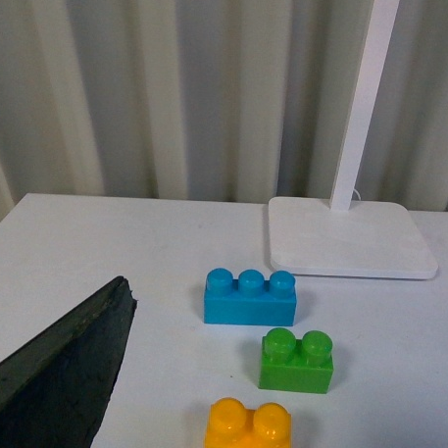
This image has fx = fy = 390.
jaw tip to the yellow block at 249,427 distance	0.227 m
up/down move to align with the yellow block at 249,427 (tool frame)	down by 0.208 m
